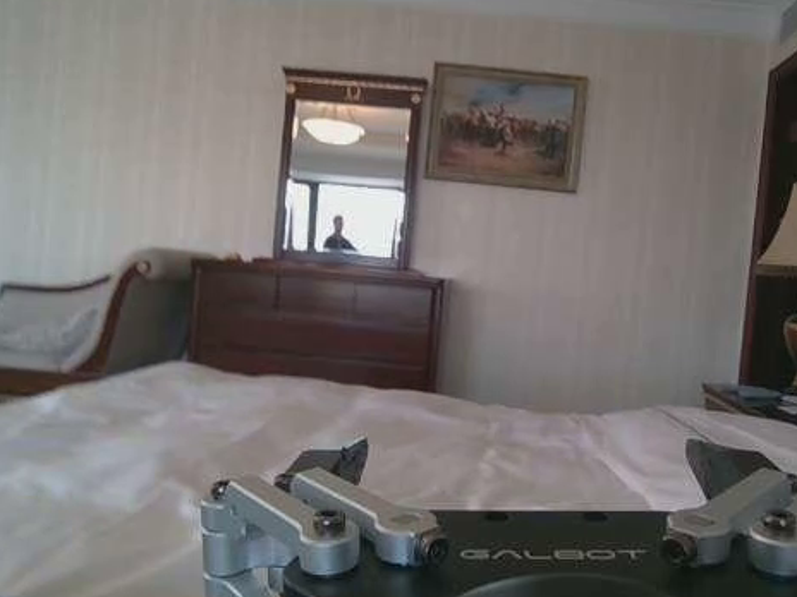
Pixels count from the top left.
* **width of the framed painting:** 0.79 m.
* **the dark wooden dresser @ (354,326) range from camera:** 3.09 m.
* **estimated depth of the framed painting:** 3.54 m.
